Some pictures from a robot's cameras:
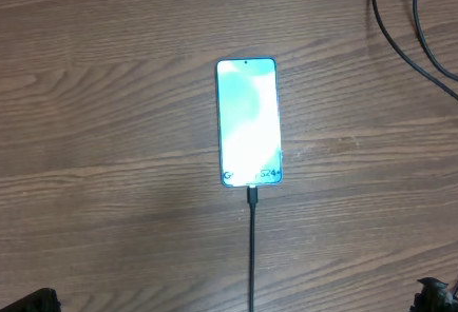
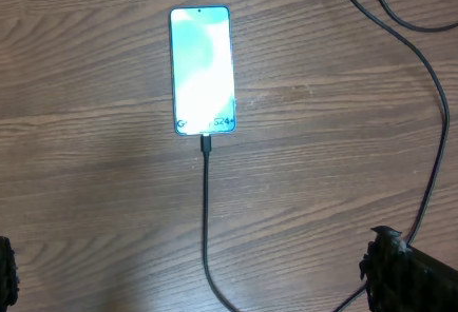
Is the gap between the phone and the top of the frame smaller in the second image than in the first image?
yes

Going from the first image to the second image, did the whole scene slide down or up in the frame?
up

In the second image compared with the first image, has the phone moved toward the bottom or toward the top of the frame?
toward the top

